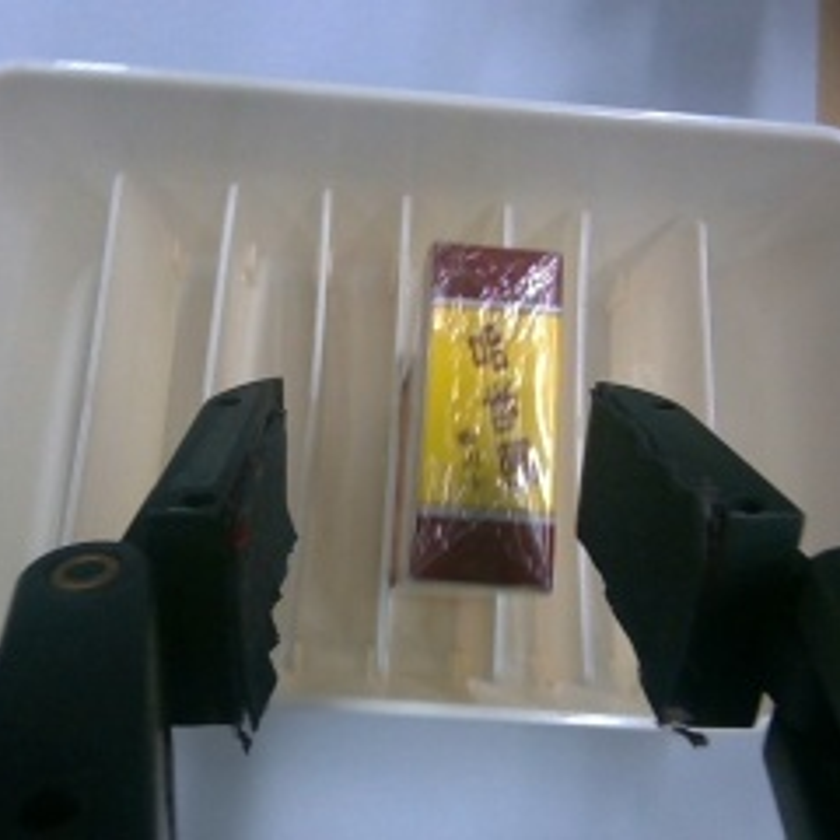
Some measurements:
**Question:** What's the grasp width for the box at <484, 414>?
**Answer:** 2.2 cm

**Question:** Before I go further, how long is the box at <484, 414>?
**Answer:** 5.7 cm

